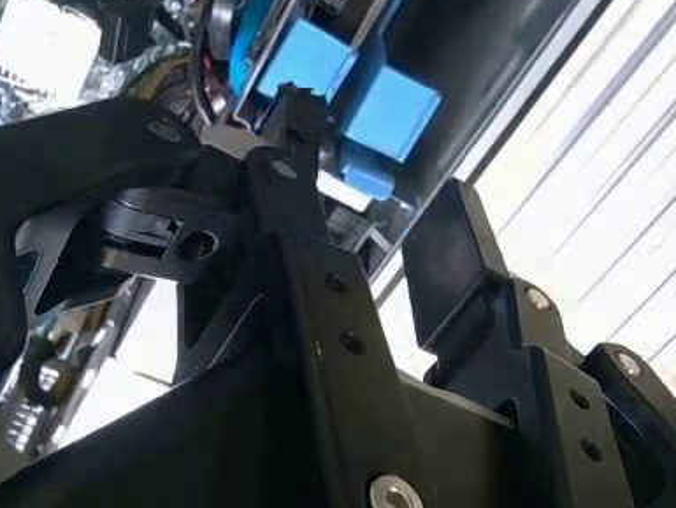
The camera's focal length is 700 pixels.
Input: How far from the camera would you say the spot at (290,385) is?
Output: It's 3.1 inches away.
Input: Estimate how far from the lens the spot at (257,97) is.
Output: Looks like 8.6 inches.
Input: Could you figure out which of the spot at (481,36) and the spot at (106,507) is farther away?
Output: The spot at (481,36) sits farther back.
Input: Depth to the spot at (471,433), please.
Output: The camera is 3.5 inches from the spot at (471,433).
